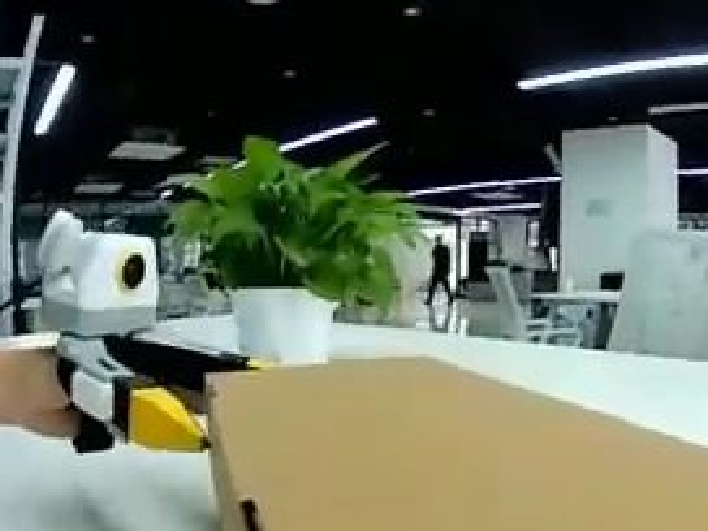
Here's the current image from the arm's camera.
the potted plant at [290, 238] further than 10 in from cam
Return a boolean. True
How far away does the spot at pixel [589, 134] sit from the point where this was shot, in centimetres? Around 485.2 cm
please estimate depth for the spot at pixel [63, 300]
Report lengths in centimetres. Around 31.2 cm
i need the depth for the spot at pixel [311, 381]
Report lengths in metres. Around 0.290 m
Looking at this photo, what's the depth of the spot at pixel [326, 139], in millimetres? Around 5503 mm
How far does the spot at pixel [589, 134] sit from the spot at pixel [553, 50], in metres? Around 1.554 m
